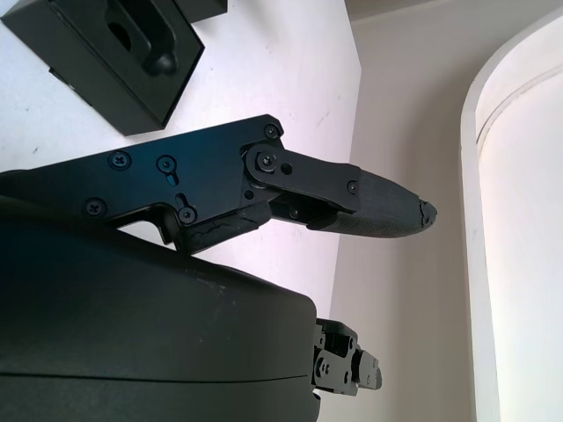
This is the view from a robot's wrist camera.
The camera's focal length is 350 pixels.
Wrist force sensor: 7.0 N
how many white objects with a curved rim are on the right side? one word One
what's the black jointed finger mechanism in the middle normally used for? It's used for gripping and handling objects.
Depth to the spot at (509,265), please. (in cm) 79.7 cm
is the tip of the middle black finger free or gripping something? Free, not gripping anything
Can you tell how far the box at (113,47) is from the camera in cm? 19.2 cm
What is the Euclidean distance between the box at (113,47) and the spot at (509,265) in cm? 88.7 cm
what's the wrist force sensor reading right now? The wrist force sensor reads 7.0 N.
